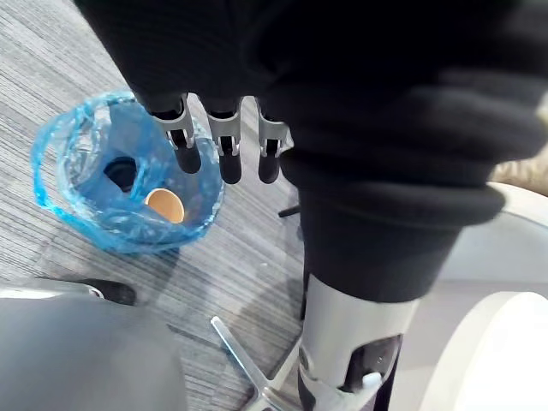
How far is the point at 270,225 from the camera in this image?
2.373 feet

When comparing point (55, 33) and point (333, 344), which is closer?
point (333, 344)

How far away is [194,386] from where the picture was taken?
571 mm

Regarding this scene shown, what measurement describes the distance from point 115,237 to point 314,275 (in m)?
0.349

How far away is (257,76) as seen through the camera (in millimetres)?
67

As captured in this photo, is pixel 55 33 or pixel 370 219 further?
pixel 55 33

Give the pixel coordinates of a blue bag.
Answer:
(85,213)

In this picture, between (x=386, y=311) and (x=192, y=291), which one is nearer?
(x=386, y=311)

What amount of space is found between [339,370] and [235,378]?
2.088 feet

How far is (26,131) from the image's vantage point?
0.470 meters

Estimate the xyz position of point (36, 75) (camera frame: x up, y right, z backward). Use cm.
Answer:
(26.1, -46.1, -48.4)

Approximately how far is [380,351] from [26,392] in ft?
0.662

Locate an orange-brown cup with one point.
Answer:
(163,206)

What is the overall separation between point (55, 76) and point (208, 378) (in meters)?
0.701

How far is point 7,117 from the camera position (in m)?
0.457

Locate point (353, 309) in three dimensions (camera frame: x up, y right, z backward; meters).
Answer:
(-0.029, 0.022, -0.078)

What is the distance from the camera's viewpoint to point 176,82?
0.256 feet

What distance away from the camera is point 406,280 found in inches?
2.71

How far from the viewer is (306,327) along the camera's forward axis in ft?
0.337
